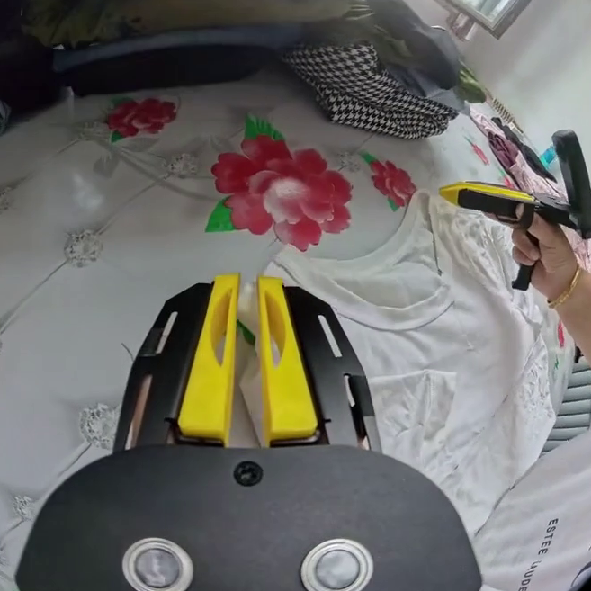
Find the distance between the floral bedspread @ (62, 260) and the camera.
Approximately 0.135 metres.
Is it pixel (473, 251) or pixel (78, 192) that's closer to the camera?
Pixel (78, 192).
What distance separates pixel (417, 337) from the camera?
Approximately 0.236 metres.
Determine the distance from pixel (78, 192) to pixel (398, 402).
Approximately 0.335 metres.
I'd like the distance from the camera to pixel (70, 162).
Approximately 0.151 metres.
Where along the depth axis is pixel (408, 408), counting from the camera?
Approximately 0.213 metres.
How far does pixel (398, 402) lie from the point of view of this shot?
Approximately 0.211 metres.
